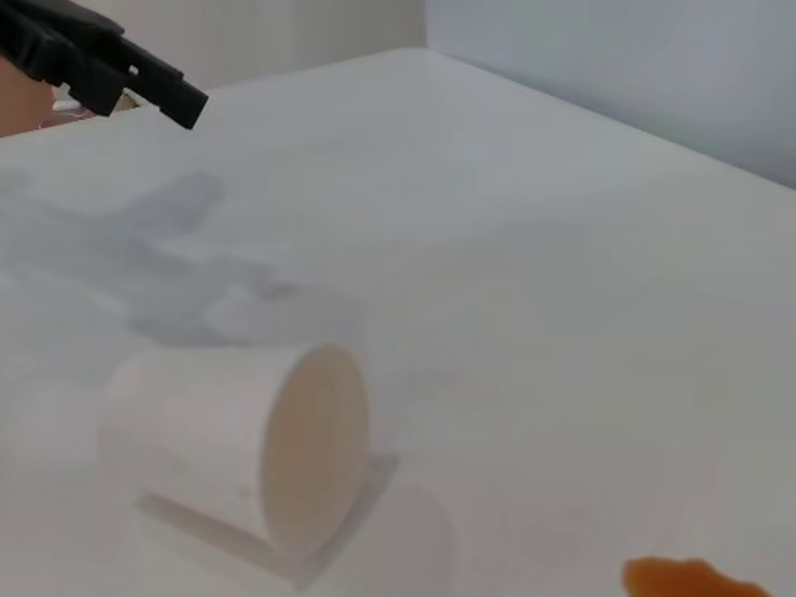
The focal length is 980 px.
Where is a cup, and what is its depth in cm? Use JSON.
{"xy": [239, 443], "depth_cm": 31.2}
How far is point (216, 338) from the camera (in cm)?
48.7
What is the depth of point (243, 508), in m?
0.312
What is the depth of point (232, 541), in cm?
35.8
